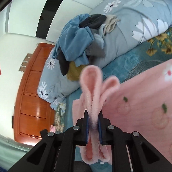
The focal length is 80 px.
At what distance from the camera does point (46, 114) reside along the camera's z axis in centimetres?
86.4

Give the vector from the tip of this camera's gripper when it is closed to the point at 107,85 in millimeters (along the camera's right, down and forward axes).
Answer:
(23, -45, -3)

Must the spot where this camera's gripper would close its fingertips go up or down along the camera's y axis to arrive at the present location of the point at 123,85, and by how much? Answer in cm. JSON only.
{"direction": "up", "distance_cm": 4.6}

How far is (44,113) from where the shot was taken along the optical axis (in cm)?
85.7

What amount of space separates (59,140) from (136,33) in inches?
10.75

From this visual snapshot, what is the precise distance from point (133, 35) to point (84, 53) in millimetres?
173

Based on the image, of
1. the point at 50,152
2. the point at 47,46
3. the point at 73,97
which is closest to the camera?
the point at 50,152

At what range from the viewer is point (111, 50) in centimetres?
23.6

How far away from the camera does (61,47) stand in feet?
0.961

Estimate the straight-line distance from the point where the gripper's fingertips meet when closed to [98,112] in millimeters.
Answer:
27

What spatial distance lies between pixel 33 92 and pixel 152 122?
1.108 m

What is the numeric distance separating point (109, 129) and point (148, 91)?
10.4 centimetres

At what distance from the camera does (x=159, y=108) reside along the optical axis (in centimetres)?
9.2

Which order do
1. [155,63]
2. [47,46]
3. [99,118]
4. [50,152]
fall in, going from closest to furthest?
1. [50,152]
2. [99,118]
3. [155,63]
4. [47,46]

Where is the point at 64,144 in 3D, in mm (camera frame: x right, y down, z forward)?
(-19, 46, 52)

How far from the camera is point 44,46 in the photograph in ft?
4.039

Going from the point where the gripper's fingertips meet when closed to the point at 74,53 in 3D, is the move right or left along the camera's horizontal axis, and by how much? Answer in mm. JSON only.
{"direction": "left", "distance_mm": 53}

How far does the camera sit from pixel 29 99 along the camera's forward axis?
32.63 inches

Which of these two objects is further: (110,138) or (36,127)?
(36,127)

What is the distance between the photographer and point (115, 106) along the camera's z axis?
0.168 meters

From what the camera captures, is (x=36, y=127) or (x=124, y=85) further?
(x=36, y=127)

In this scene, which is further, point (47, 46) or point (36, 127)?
point (47, 46)

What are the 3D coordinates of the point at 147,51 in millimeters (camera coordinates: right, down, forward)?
(152, -91, 149)

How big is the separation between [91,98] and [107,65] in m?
0.197

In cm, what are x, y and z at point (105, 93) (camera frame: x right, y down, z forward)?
(2.8, 1.1, 11.5)

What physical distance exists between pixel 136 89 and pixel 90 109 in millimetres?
101

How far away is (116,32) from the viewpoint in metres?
0.209
